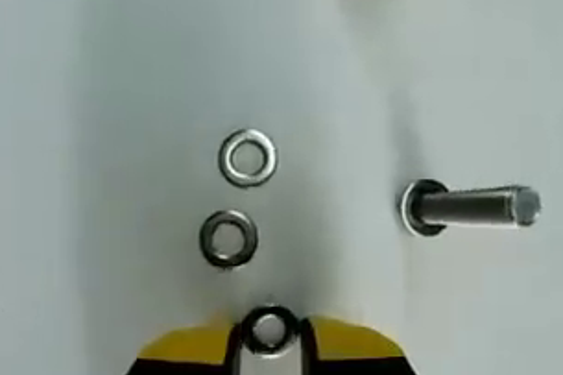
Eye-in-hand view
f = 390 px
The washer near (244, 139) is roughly 2.0 cm across.
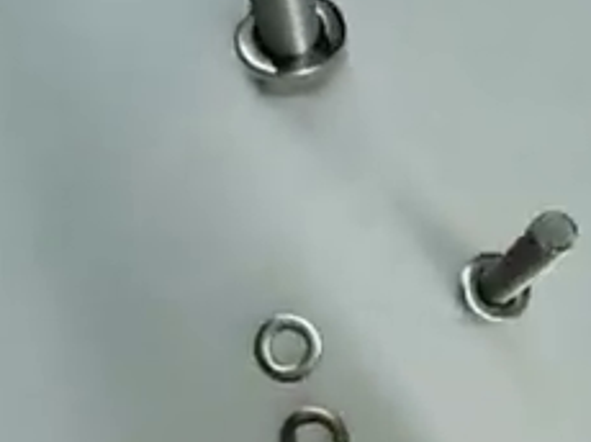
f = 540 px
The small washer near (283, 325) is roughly 2.0 cm across.
